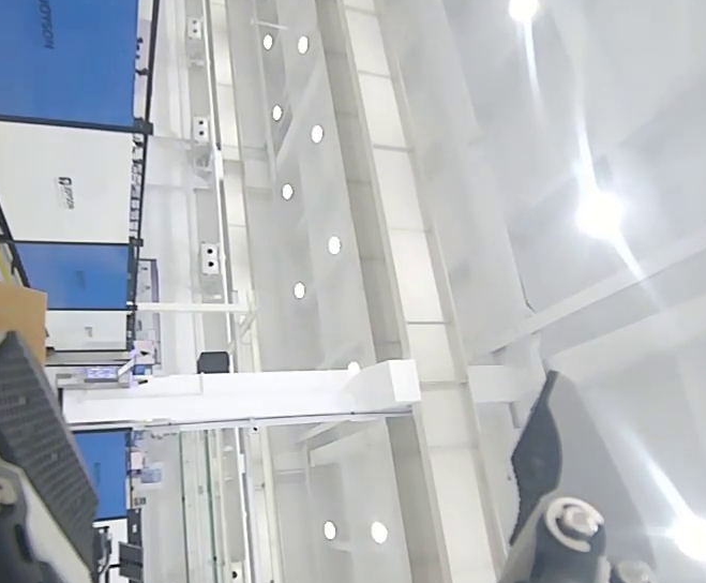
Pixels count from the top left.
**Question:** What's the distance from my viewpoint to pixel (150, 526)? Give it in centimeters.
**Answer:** Approximately 688.3 centimeters.

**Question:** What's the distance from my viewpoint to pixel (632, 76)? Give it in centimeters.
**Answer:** Approximately 424.2 centimeters.

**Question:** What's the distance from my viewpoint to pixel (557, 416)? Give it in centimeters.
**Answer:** Approximately 10.8 centimeters.

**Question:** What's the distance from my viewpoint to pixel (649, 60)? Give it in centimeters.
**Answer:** Approximately 413.8 centimeters.

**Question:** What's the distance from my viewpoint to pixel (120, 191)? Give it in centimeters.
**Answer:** Approximately 346.4 centimeters.

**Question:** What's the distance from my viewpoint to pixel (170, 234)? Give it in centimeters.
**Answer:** Approximately 730.1 centimeters.

